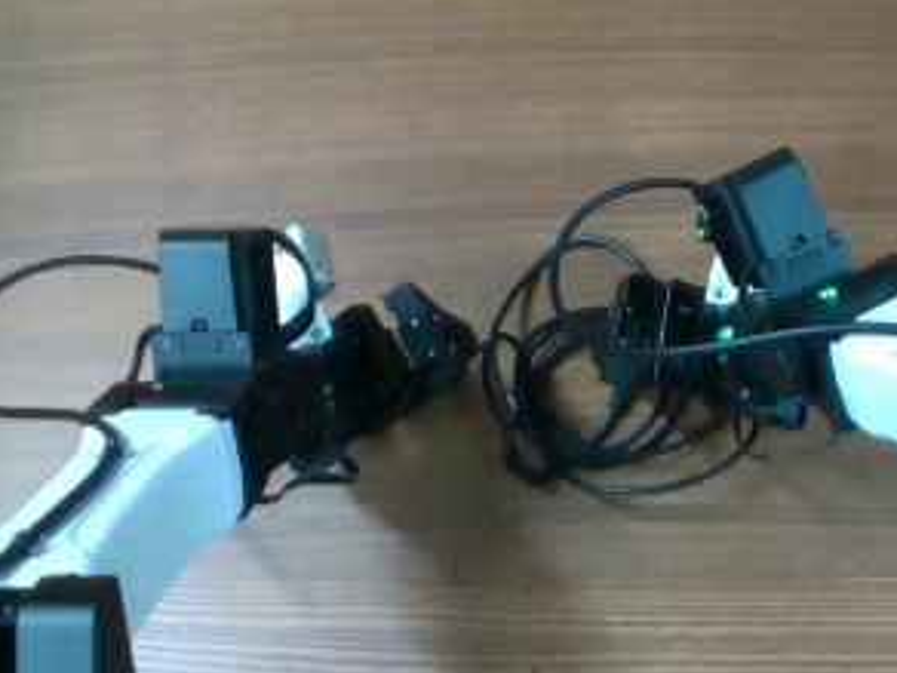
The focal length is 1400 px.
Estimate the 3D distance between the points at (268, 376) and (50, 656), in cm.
31.8
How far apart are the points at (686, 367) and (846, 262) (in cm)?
13.7
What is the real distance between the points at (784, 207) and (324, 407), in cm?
27.7
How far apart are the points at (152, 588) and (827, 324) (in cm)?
32.4
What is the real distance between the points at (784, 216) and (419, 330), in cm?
22.9
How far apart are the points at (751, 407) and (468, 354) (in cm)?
17.7
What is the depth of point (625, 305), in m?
0.839
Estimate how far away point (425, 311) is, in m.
0.821
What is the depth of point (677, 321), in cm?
83.2
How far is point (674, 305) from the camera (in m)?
0.831
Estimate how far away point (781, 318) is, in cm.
70.2
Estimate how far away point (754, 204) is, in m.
0.719
